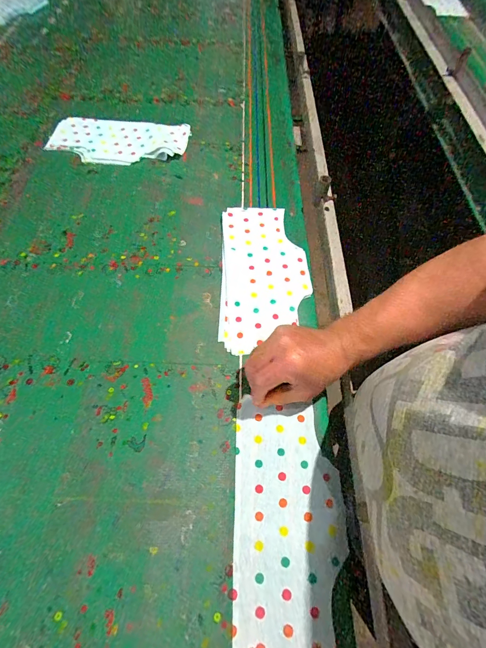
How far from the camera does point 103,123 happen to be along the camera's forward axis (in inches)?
29.31

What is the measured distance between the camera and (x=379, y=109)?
1001mm

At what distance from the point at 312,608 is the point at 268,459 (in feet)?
0.486

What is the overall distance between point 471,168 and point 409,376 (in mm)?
835

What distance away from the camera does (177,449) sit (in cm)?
39.7

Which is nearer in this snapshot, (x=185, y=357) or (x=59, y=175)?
(x=185, y=357)

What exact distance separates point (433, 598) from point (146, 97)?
107.4 centimetres

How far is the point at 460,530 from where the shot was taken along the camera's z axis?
0.206 metres

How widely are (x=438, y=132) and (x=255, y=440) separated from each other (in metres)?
1.032

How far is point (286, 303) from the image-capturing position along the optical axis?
498 mm

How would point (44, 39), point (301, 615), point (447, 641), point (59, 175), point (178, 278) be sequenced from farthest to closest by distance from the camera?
point (44, 39) → point (59, 175) → point (178, 278) → point (301, 615) → point (447, 641)

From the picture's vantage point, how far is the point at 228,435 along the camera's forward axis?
16.06 inches

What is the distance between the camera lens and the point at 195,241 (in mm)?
569

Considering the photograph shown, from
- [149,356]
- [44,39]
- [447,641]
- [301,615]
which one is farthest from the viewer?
[44,39]

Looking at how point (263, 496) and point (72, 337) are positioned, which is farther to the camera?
point (72, 337)

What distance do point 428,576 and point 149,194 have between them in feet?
2.230

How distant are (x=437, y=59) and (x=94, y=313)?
1172mm

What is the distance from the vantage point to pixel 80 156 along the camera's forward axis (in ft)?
2.252

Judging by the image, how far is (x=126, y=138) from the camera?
28.34 inches

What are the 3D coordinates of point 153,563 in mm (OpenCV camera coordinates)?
(-97, 261, 344)

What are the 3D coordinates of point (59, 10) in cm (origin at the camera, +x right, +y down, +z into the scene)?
(-66.5, -113.9, 114.4)

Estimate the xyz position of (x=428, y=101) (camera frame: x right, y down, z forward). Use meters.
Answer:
(0.544, -0.654, 0.927)
